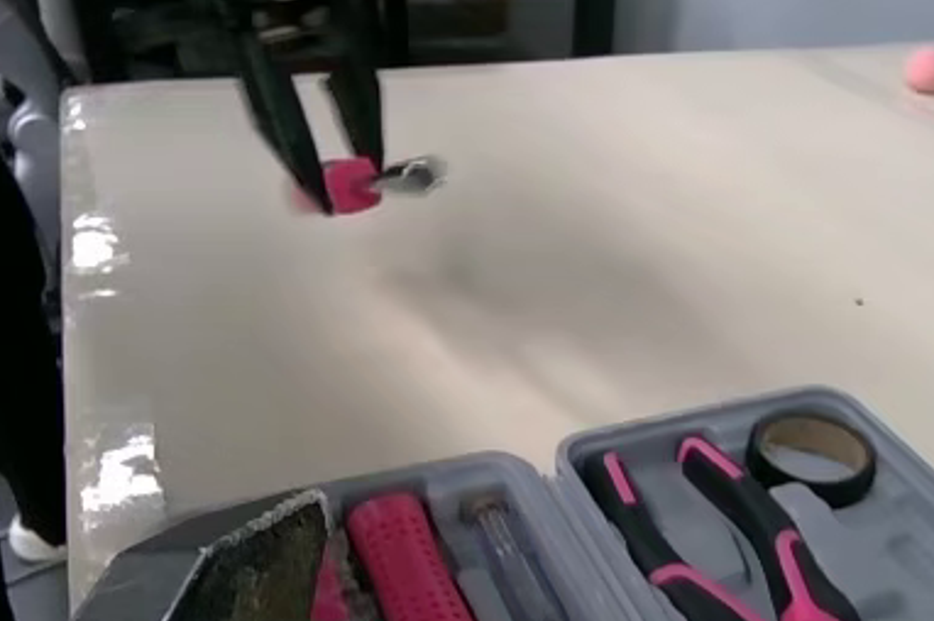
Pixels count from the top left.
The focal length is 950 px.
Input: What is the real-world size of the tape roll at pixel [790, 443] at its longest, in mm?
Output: I make the tape roll at pixel [790, 443] about 43 mm.
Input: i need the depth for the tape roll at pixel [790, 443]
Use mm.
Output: Around 333 mm.
